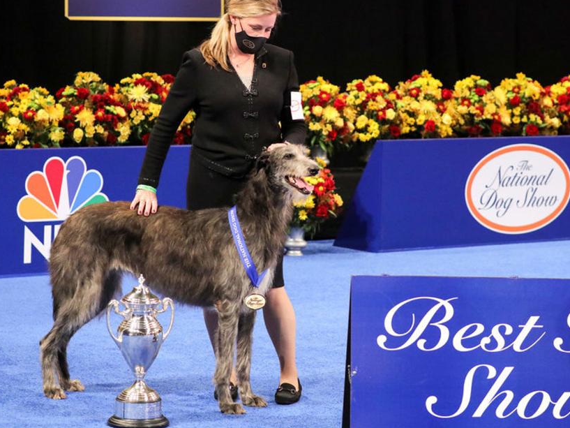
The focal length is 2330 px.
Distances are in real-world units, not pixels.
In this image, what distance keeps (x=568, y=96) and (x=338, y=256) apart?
3074 mm

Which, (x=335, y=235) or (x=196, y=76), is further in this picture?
(x=335, y=235)

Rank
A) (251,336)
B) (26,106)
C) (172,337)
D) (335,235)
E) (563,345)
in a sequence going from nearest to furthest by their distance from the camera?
1. (563,345)
2. (251,336)
3. (172,337)
4. (26,106)
5. (335,235)

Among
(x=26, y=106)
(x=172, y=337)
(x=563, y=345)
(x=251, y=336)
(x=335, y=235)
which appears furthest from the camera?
(x=335, y=235)

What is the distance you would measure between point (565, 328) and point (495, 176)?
9.33 meters

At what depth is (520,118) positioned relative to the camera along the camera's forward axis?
17475 millimetres

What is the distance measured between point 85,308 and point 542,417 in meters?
2.15

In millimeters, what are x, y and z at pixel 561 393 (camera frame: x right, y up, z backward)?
(885, -575, -7445)

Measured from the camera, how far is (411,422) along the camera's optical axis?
7452mm

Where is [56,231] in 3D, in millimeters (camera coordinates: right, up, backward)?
(-1399, -107, -14250)

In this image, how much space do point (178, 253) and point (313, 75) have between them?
12.0 m

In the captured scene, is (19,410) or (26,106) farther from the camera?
(26,106)

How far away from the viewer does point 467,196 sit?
54.7 ft

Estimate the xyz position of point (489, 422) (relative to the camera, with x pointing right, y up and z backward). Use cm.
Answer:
(66, -67, -747)

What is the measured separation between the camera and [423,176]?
53.7 feet

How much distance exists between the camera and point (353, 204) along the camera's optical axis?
16.6 meters

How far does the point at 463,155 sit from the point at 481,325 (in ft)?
29.9

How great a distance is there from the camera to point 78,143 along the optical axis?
14.8 meters

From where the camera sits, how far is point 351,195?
56.0 feet

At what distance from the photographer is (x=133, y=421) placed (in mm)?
8123

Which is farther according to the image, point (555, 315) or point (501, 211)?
point (501, 211)

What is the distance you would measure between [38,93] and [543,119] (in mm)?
4445

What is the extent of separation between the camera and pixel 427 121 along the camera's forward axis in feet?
54.9
